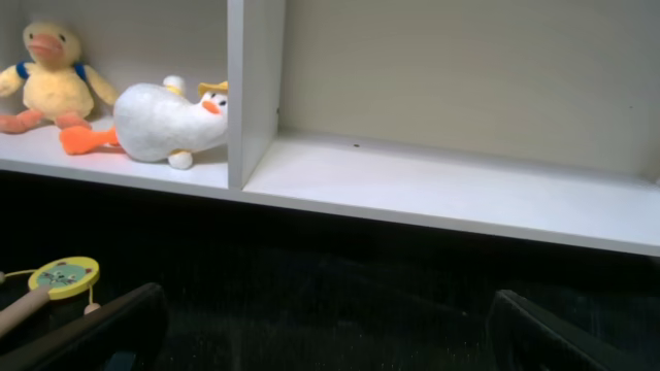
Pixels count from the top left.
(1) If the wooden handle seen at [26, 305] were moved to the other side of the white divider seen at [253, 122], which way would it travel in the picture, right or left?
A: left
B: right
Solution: B
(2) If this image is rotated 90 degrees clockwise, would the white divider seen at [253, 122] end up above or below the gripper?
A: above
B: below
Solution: A
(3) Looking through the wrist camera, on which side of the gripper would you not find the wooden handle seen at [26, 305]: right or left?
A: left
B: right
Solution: B
